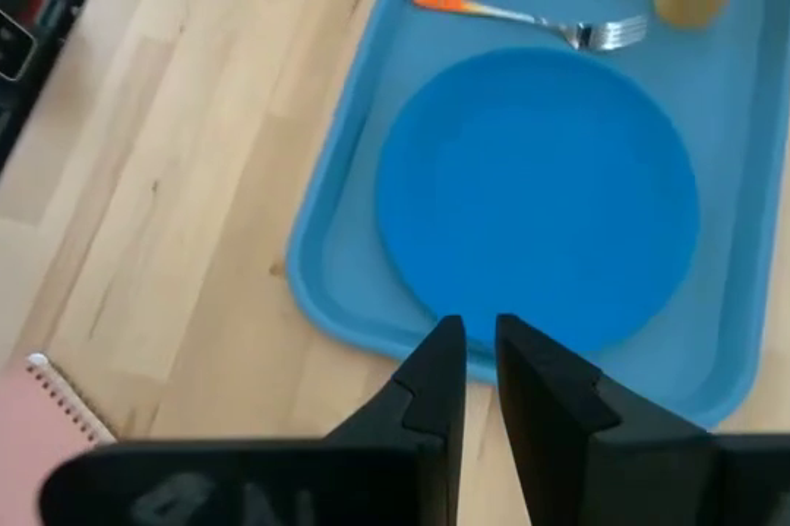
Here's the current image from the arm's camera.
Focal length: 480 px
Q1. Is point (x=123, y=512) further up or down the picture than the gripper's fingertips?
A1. down

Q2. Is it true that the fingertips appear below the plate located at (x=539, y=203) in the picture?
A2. yes

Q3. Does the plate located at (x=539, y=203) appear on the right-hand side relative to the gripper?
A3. yes

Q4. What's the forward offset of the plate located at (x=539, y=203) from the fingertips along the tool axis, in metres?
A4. 0.278 metres

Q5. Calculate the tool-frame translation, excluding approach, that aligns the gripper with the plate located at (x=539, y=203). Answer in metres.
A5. 0.069 metres to the right / 0.033 metres down

